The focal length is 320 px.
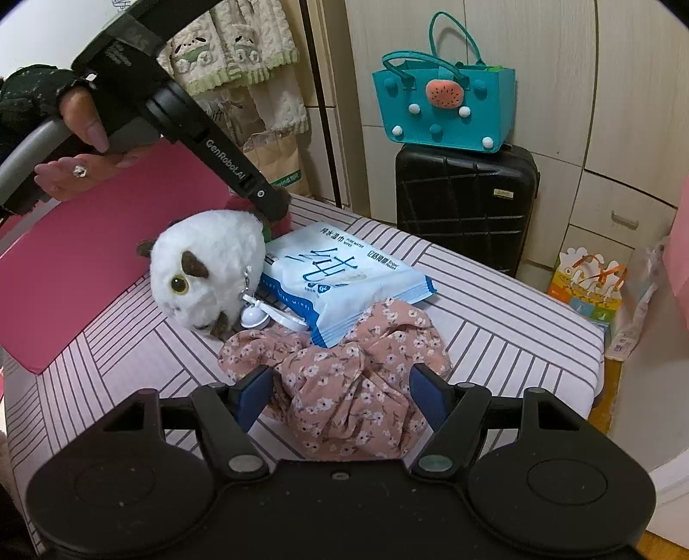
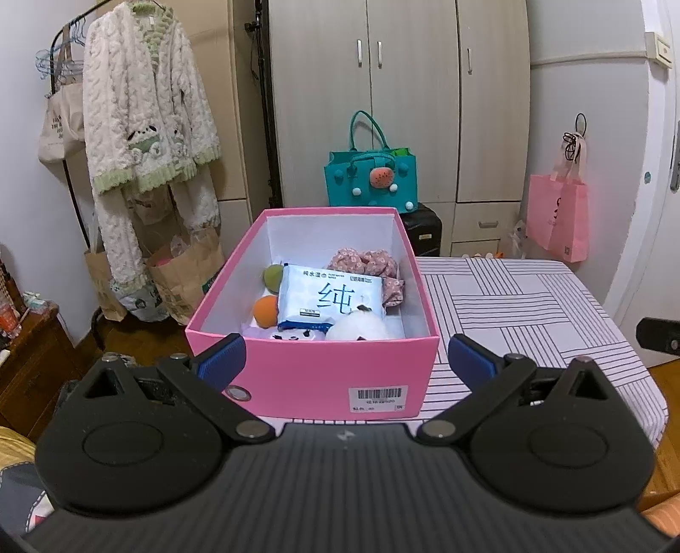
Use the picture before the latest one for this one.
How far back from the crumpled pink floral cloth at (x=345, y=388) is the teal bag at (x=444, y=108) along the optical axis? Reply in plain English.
The gap is 47.8 cm.
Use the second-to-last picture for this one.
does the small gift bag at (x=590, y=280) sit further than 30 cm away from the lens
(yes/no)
yes
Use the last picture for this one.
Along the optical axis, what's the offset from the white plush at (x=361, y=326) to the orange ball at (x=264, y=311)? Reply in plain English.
9.8 cm, approximately.
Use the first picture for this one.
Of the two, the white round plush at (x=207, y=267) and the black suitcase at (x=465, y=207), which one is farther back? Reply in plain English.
I think the black suitcase.
